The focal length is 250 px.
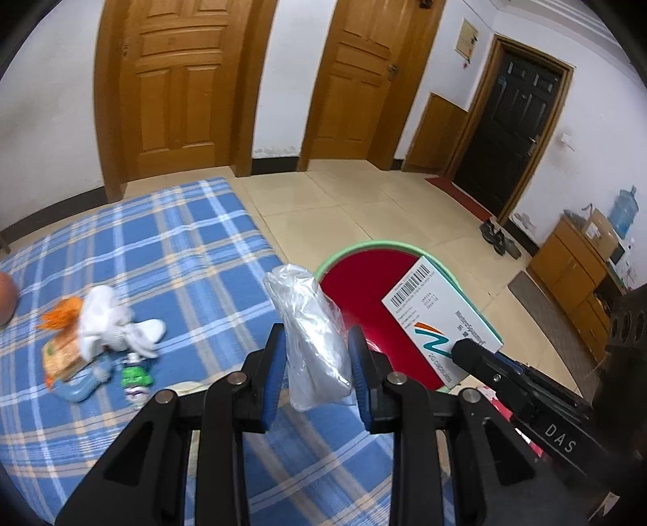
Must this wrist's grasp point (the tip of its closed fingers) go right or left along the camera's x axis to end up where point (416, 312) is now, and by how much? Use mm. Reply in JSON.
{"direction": "right", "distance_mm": 70}

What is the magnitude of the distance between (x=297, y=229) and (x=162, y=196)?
0.96 m

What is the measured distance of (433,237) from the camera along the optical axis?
1521 mm

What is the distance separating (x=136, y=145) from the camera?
1.13 meters

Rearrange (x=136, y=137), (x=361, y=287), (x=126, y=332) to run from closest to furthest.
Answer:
(x=126, y=332) → (x=361, y=287) → (x=136, y=137)

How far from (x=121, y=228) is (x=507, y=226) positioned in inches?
113.17

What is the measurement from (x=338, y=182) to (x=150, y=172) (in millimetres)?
1368

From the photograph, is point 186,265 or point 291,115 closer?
point 186,265

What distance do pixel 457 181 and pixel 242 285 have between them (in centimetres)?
305.6

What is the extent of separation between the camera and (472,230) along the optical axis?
1.77m

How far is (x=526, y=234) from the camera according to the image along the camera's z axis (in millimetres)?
1860

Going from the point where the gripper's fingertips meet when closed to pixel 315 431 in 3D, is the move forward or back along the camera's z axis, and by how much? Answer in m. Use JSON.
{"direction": "forward", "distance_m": 0.036}

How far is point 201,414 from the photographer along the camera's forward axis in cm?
6.3

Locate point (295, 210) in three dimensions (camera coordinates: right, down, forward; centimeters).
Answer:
(-14.2, -32.8, 138.6)

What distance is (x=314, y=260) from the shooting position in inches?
44.80

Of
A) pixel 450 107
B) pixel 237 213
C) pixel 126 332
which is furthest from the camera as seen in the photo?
pixel 450 107

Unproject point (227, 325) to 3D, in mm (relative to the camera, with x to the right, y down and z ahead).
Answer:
(-87, 53, 216)

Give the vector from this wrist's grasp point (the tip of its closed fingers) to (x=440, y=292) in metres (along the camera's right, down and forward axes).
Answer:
(0.083, -0.018, 0.028)

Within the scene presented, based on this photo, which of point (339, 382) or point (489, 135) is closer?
point (339, 382)

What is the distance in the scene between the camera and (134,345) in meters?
0.15

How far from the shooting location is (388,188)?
189.8 cm

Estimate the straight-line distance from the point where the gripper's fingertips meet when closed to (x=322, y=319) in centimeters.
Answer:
2.0

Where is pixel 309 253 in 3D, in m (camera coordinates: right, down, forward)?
(-0.050, -0.069, 1.165)

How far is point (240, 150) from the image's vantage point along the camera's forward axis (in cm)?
139.7

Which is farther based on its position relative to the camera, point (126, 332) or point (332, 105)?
point (332, 105)

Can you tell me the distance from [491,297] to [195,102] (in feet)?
7.20

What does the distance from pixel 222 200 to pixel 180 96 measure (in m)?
1.41
